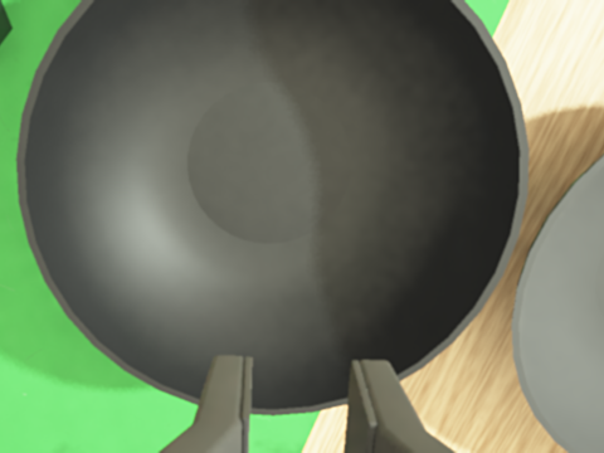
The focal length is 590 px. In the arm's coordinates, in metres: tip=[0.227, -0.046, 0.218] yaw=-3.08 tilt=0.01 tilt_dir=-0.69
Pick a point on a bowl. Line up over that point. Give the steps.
Bowl: at (272, 186)
Where the gripper would land: (280, 205)
Gap right in the picture ≈ -0.003 m
Gap up in the picture ≈ 0.008 m
Picture right, in the arm's axes = (cos(yaw), sin(yaw)) = (cos(-3.08), sin(-3.08)) = (-0.998, -0.062)
Picture up, in the arm's axes = (-sin(yaw), cos(yaw)) = (0.062, -0.998)
Move = gap right × picture right + gap up × picture up = -0.003 × (-0.998, -0.062) + 0.008 × (0.062, -0.998) = (0.003, -0.008) m
Goal = tip + move = (0.227, -0.046) + (0.003, -0.008) = (0.230, -0.054) m
Length of the move = √(0.003² + (-0.008)²) = 0.009 m
Already lined up (within 0.02 m)? 0.009 < 0.02, so yes
